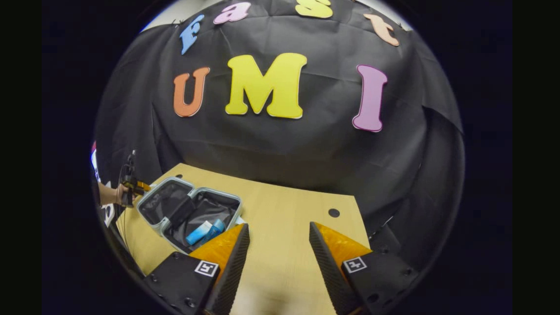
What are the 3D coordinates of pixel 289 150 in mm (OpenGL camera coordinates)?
(43, 35, -711)

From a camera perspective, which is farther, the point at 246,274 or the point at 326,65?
the point at 326,65

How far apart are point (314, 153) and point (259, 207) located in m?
0.348

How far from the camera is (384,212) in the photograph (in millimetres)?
751

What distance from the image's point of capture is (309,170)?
0.737m

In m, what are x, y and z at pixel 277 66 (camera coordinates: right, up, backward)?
(-0.007, 0.428, -0.570)

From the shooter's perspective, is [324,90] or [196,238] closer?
[196,238]

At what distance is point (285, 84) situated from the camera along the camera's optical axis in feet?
1.964

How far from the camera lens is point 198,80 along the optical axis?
2.008ft

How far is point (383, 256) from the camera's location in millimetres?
62

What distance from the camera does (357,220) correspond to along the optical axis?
553 millimetres

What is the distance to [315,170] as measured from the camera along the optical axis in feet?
2.394

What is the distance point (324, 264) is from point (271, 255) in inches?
15.77

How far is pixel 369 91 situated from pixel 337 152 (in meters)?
0.340

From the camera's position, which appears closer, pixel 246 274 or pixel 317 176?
pixel 246 274

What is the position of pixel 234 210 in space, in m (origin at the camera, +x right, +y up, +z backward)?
(-0.166, -0.216, -0.538)

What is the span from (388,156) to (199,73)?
0.981 m

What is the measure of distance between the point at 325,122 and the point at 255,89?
0.330 metres

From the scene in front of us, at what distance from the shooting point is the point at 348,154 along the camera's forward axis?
670 millimetres

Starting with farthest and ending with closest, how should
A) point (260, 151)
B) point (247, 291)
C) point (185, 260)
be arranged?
point (260, 151) → point (247, 291) → point (185, 260)

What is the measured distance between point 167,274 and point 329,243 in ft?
0.362

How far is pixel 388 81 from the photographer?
0.494 m

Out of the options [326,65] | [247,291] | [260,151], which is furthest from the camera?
[260,151]
